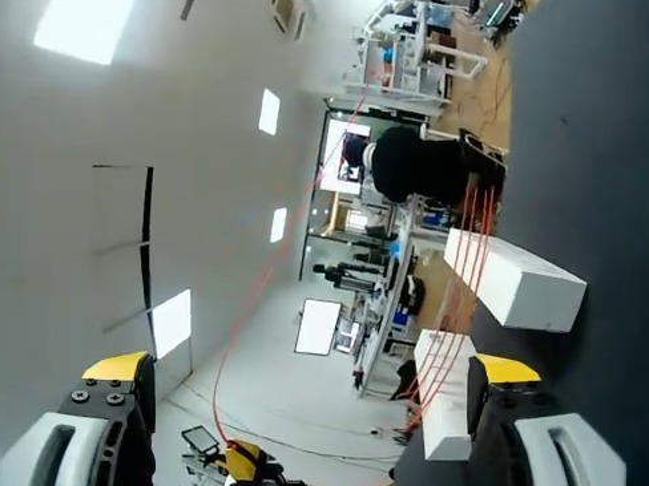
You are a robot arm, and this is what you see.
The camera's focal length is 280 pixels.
(1) depth of pixel x=103, y=219
[feet] Number only.
Solution: 4.6
(2) Report the depth value at pixel x=301, y=152. [feet] Number only.
Solution: 17.4
(3) More than 9 feet between the camera and pixel x=318, y=136? True or false?
Solution: true
(4) How far does the camera sit from pixel x=181, y=373, in feet? Number only.
Solution: 8.8
(5) How far does pixel x=289, y=206 lie from the point of view of this shot, in feet? Number only.
Solution: 17.5
(6) Is pixel x=194, y=406 farther from the camera than pixel x=394, y=347? True or false?
Solution: false
(7) Calculate the distance from pixel x=301, y=152 to pixel x=103, y=219. [feet] Number only.
Solution: 14.2
